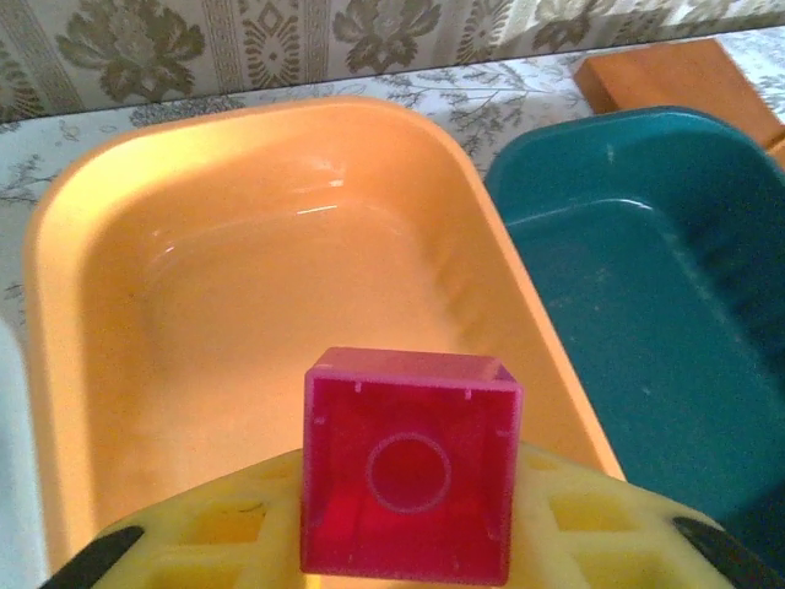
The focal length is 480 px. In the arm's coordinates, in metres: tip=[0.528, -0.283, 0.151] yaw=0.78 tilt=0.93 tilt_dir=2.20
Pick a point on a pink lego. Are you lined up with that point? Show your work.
Pink lego: at (410, 450)
Where the gripper would land if lowered straight down: (405, 470)
Offset right in the image ≈ -0.004 m
Offset up in the image ≈ -0.001 m
Image right, in the arm's axes = (cos(yaw), sin(yaw)) = (cos(0.78), sin(0.78)) = (0.711, 0.703)
Image up, in the arm's axes = (-sin(yaw), cos(yaw)) = (-0.703, 0.711)
Move = offset right × image right + offset up × image up = -0.004 × (0.711, 0.703) + (-0.001) × (-0.703, 0.711) = (-0.002, -0.004) m
New position = tip + move = (0.528, -0.283) + (-0.002, -0.004) = (0.526, -0.287) m
Length of the move = √((-0.002)² + (-0.004)²) = 0.004 m
Lined up (within 0.02 m)? 0.004 < 0.02, so yes
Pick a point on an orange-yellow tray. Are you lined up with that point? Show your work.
Orange-yellow tray: at (211, 250)
Where the gripper would land if lowered straight down: (405, 470)
Offset right in the image ≈ -0.071 m
Offset up in the image ≈ 0.111 m
Image right, in the arm's axes = (cos(yaw), sin(yaw)) = (cos(0.78), sin(0.78)) = (0.711, 0.703)
Image up, in the arm's axes = (-sin(yaw), cos(yaw)) = (-0.703, 0.711)
Move = offset right × image right + offset up × image up = -0.071 × (0.711, 0.703) + 0.111 × (-0.703, 0.711) = (-0.129, 0.029) m
New position = tip + move = (0.528, -0.283) + (-0.129, 0.029) = (0.399, -0.254) m
Length of the move = √((-0.129)² + 0.029²) = 0.132 m
Lined up (within 0.02 m)? 0.132 ≥ 0.02, so no
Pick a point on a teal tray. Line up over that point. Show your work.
Teal tray: at (644, 215)
Where the gripper would land if lowered straight down: (405, 470)
Offset right in the image ≈ 0.170 m
Offset up in the image ≈ 0.158 m
Image right, in the arm's axes = (cos(yaw), sin(yaw)) = (cos(0.78), sin(0.78)) = (0.711, 0.703)
Image up, in the arm's axes = (-sin(yaw), cos(yaw)) = (-0.703, 0.711)
Move = offset right × image right + offset up × image up = 0.170 × (0.711, 0.703) + 0.158 × (-0.703, 0.711) = (0.010, 0.232) m
New position = tip + move = (0.528, -0.283) + (0.010, 0.232) = (0.538, -0.051) m
Length of the move = √(0.010² + 0.232²) = 0.232 m
Lined up to begin with (within 0.02 m)? 0.232 ≥ 0.02, so no
